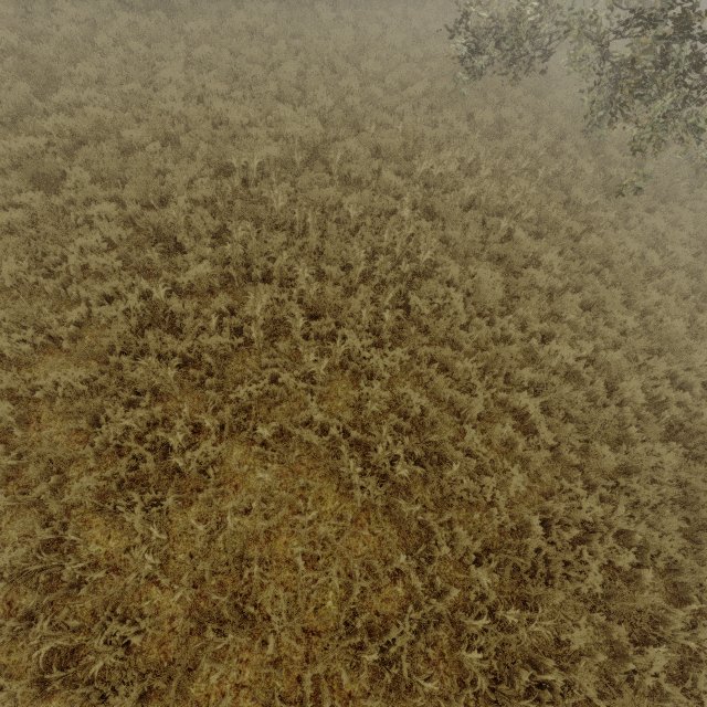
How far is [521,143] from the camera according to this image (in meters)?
10.3

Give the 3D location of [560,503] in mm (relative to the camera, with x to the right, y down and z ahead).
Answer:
(3012, 2177, 5141)

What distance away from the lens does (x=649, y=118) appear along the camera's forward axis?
7070 mm

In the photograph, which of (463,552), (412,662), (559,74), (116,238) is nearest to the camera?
(412,662)

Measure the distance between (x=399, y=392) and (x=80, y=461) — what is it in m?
4.73

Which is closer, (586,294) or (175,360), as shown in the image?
(175,360)

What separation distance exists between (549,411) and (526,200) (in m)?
5.20

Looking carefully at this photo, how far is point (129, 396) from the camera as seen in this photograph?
520 cm

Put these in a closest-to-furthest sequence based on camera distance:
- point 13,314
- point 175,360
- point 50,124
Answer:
point 175,360
point 13,314
point 50,124

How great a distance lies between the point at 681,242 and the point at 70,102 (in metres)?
15.7

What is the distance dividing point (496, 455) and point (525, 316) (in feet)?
9.90

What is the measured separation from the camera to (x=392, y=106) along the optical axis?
11.0 meters

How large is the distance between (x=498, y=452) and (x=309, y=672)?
13.1 ft

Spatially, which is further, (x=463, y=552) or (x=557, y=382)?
(x=557, y=382)

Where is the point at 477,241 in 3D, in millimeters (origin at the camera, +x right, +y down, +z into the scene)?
(2983, -2691, 8484)

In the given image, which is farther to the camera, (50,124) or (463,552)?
(50,124)

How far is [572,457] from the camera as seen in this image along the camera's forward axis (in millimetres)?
5648

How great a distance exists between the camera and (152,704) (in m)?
3.76

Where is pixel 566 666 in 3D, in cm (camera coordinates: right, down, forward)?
(262, 385, 435)

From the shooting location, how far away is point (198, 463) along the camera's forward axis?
16.7 feet

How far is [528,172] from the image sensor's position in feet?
32.6

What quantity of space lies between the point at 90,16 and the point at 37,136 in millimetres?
6937

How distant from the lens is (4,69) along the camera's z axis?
930 centimetres
